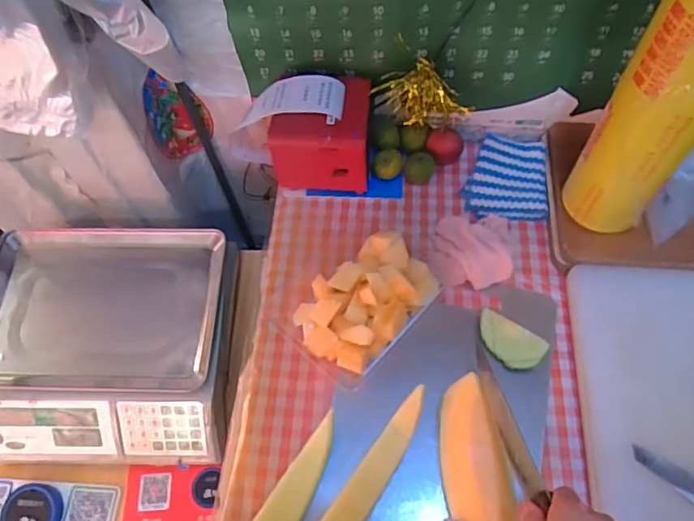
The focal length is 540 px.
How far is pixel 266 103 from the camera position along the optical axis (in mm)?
697

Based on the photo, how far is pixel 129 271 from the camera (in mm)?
764

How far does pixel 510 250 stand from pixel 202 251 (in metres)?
0.426

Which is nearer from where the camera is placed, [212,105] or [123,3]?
[123,3]

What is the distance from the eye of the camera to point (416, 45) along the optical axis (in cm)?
66.2

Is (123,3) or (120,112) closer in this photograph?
(123,3)

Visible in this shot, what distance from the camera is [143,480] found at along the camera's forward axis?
0.748m

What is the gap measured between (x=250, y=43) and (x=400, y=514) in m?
0.584

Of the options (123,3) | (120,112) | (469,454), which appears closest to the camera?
(123,3)

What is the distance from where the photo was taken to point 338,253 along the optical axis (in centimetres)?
71.6

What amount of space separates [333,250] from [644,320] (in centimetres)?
38.9

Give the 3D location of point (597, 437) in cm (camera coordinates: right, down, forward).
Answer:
(26.8, 18.9, 57.5)

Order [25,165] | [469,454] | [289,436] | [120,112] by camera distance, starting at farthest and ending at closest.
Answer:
[25,165] > [120,112] > [289,436] > [469,454]

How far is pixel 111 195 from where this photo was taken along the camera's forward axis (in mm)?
820

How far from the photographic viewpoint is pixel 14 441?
0.746 meters

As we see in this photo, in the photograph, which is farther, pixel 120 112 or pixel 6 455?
pixel 6 455

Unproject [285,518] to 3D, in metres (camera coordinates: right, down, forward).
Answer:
(-0.063, 0.266, 0.556)

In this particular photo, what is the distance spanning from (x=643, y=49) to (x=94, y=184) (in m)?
0.715

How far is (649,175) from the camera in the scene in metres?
0.570

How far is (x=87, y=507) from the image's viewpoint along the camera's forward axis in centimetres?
74.1

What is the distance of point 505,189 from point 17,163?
0.666 meters

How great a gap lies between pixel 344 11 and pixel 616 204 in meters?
0.390

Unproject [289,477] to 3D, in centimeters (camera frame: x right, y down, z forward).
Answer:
(-6.0, 22.9, 57.0)
